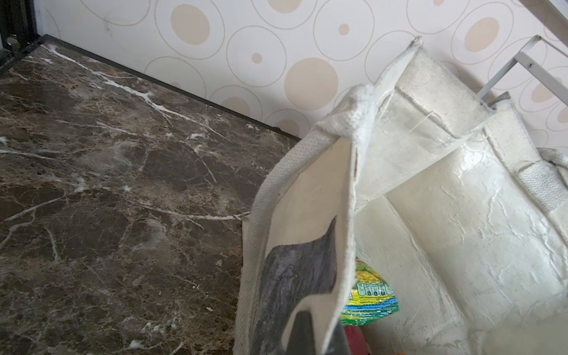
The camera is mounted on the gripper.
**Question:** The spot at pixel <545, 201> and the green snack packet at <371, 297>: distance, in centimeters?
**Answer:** 17.4 centimeters

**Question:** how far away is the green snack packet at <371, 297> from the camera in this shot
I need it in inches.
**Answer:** 10.9 inches.

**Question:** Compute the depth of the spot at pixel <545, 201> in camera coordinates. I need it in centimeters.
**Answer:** Roughly 20.6 centimeters.

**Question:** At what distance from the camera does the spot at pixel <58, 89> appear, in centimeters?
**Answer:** Its depth is about 39.7 centimeters.

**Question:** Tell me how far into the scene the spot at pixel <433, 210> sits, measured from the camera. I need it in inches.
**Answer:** The spot at pixel <433, 210> sits about 10.9 inches away.

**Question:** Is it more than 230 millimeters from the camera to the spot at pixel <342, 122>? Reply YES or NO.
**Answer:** NO

